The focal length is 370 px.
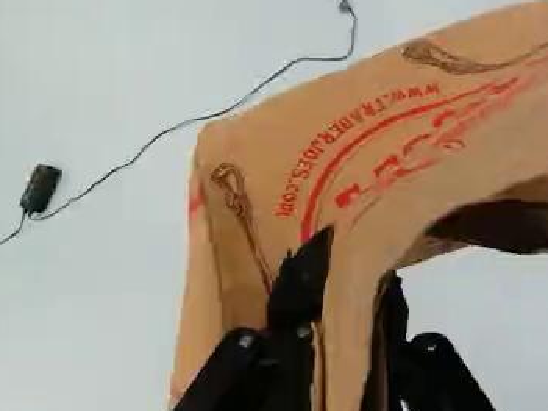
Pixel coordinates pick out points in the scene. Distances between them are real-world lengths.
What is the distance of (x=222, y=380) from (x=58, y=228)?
155.2 centimetres

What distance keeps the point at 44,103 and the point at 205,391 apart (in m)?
1.970

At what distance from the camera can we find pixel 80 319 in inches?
51.35

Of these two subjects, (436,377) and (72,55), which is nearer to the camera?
(436,377)

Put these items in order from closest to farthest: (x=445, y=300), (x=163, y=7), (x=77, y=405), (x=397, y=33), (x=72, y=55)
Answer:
(x=445, y=300) → (x=397, y=33) → (x=77, y=405) → (x=163, y=7) → (x=72, y=55)

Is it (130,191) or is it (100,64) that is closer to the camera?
(130,191)

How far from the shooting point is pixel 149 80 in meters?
1.472

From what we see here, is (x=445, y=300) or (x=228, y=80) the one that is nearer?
(x=445, y=300)

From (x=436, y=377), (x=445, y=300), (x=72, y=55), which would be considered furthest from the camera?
(x=72, y=55)

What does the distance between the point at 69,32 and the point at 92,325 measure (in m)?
1.357

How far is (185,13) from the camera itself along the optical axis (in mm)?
1480

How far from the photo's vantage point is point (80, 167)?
4.979 ft

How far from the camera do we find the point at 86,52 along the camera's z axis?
1.727m

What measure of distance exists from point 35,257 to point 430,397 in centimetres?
165.5

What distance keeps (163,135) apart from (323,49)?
0.624m

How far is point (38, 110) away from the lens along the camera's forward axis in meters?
1.776

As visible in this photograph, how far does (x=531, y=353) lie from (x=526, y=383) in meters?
0.057

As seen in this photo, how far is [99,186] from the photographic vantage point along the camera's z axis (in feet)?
4.712

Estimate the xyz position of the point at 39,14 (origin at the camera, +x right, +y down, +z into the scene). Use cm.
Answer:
(-116.5, -96.4, 202.5)

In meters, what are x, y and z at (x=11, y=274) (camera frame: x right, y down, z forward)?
(-0.944, 0.245, 1.539)

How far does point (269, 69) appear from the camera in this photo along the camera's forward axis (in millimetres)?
1201

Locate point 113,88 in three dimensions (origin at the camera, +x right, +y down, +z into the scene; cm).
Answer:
(-62.3, -46.5, 156.4)

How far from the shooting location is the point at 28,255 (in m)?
1.522
